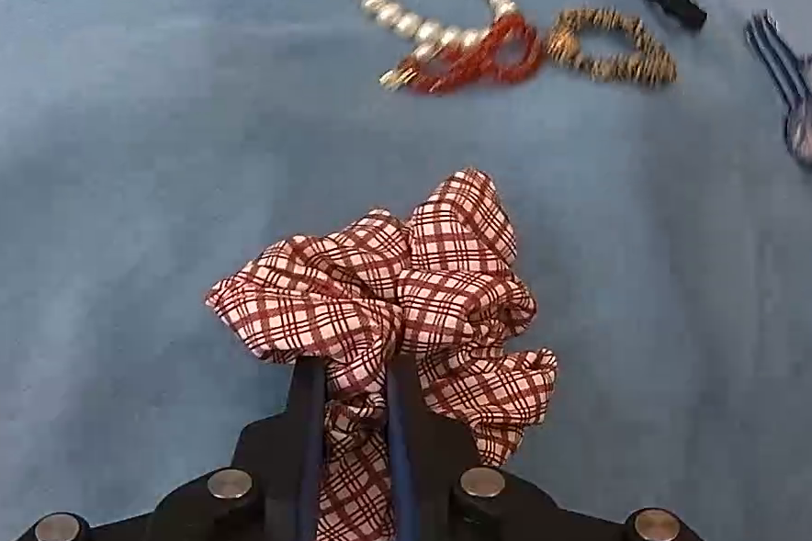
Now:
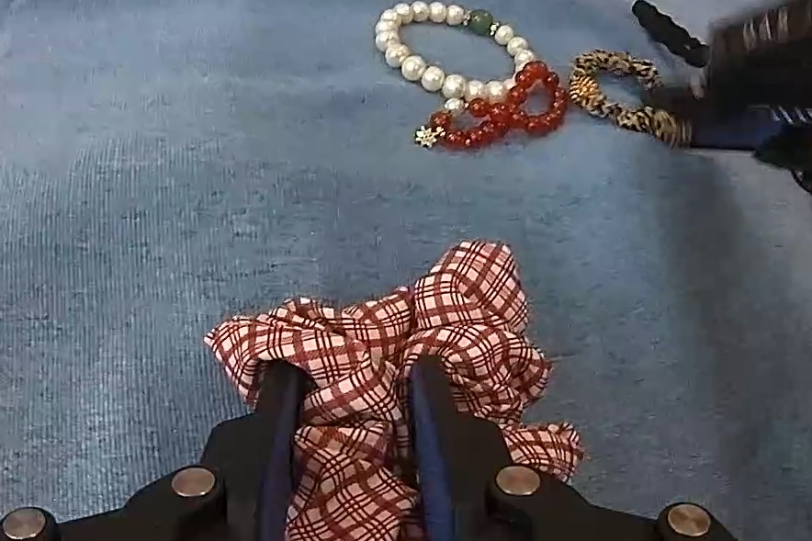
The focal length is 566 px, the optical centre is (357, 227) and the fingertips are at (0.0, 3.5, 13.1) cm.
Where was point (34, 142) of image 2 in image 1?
[31, 86]
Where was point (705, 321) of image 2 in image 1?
[681, 267]
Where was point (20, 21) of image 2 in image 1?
out of view
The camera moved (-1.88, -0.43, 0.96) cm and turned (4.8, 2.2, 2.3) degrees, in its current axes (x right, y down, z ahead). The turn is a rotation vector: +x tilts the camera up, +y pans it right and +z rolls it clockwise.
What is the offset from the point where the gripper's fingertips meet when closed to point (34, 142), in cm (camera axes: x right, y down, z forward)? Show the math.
Match in image 1: (31, 86)
Lens distortion: too large to triangulate
Estimated depth ≈ 15.8 cm
Right of the camera ≈ -10.3 cm
Down from the camera ≈ -2.7 cm
From the fingertips = (right, down, depth) - fingertips = (-10.3, -2.7, 15.8) - (0.0, 3.5, 13.1) = (-10.3, -6.2, 2.7) cm
Is that point where the fingertips would close? no
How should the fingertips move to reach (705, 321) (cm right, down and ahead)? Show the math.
Match in image 1: (681, 267)
Lens distortion: too large to triangulate
Estimated depth ≈ 16.5 cm
Right of the camera ≈ 11.9 cm
Down from the camera ≈ 3.2 cm
From the fingertips = (right, down, depth) - fingertips = (11.9, 3.2, 16.5) - (0.0, 3.5, 13.1) = (11.9, -0.3, 3.4) cm
Is that point where the fingertips would close? no
